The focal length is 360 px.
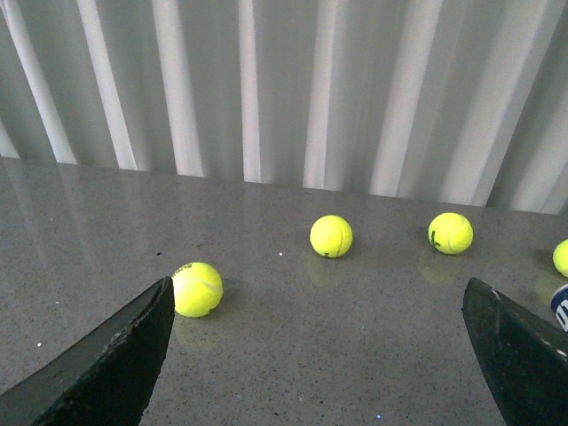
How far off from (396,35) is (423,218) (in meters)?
0.339

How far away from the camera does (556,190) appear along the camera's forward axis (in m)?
0.696

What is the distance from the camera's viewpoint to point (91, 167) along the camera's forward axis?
0.813m

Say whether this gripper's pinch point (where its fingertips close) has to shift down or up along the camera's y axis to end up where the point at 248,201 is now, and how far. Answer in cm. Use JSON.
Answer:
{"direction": "up", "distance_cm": 5.6}

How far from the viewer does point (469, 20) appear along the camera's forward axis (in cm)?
58.4

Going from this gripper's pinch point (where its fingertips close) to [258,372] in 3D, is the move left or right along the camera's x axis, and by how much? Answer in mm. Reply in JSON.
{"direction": "left", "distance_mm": 36}

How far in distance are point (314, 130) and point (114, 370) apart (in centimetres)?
67.1

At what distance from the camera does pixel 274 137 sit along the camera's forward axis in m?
0.729

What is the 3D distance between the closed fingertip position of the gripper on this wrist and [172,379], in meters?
0.332

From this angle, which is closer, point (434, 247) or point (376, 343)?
point (376, 343)

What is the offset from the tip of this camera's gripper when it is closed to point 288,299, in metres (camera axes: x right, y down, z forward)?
(-0.001, 0.089, 0.380)

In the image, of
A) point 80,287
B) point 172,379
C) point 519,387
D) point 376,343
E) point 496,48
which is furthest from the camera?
point 496,48

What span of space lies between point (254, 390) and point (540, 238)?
0.603 meters

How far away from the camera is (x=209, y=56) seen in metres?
0.669

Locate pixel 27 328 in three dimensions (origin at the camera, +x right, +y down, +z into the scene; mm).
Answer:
(-302, 131, 415)

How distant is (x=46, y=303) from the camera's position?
0.452 metres

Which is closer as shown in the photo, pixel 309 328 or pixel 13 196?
pixel 309 328

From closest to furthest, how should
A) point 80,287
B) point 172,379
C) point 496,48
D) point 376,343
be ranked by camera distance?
point 172,379 < point 376,343 < point 80,287 < point 496,48

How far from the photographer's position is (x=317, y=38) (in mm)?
615

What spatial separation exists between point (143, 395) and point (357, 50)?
658 mm

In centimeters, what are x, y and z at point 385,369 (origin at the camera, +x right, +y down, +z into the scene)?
(11.5, 17.0, 39.6)

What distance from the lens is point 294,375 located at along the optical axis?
38.2 centimetres

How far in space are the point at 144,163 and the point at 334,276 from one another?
527 mm

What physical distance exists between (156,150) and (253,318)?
515 mm

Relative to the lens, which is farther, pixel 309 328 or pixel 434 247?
pixel 434 247

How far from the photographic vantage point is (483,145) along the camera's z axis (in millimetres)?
670

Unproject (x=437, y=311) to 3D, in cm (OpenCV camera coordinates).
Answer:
(20.8, 12.6, 47.7)
